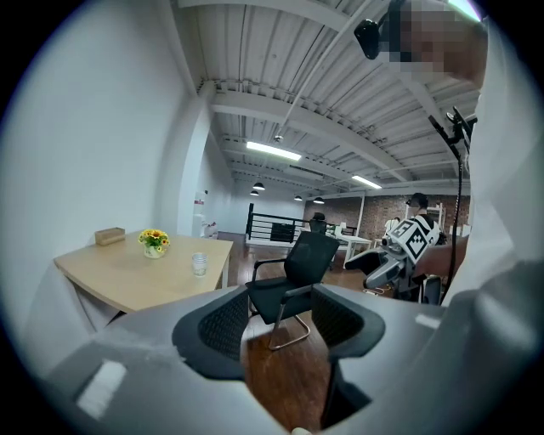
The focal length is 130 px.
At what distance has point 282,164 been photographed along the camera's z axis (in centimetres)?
431.0

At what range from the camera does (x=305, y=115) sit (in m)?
1.75

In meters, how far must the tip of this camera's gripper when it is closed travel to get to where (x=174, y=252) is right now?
0.94

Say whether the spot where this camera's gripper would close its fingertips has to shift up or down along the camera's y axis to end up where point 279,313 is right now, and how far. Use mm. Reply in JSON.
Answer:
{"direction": "down", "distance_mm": 529}

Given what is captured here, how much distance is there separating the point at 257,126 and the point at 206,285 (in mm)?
3103

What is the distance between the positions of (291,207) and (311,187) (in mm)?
1215

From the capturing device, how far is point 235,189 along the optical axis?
504.0 centimetres

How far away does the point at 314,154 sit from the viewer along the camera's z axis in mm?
3370

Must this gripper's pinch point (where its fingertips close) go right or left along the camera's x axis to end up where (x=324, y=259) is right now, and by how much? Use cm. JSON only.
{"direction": "right", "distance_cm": 37.8}

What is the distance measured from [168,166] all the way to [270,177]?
4.19 metres

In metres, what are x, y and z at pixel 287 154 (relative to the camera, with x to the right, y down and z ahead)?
(0.277, -1.384, 2.506)

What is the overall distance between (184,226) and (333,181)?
496.1cm

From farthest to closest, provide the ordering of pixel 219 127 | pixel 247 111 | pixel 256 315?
pixel 219 127
pixel 247 111
pixel 256 315

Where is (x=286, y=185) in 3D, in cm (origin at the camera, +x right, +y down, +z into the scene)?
(52.5, -146.8, 531.7)

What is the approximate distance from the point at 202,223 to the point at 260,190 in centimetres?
330.6

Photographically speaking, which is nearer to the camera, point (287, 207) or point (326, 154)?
point (326, 154)

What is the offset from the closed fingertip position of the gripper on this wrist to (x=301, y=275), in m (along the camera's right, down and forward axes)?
(0.227, 0.433, 0.954)

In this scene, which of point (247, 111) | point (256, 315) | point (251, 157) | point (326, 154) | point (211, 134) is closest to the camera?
point (256, 315)

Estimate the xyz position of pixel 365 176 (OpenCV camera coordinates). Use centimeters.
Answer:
(321.0, -155.0, 384.1)

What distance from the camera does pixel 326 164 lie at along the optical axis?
152.24 inches

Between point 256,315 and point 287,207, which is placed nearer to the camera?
point 256,315

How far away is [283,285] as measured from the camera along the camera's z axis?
1144mm

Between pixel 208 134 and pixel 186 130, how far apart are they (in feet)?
3.66

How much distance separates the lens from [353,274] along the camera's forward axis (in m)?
2.58

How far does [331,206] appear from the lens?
18.590ft

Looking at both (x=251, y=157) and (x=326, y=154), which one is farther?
(x=251, y=157)

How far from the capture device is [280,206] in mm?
5372
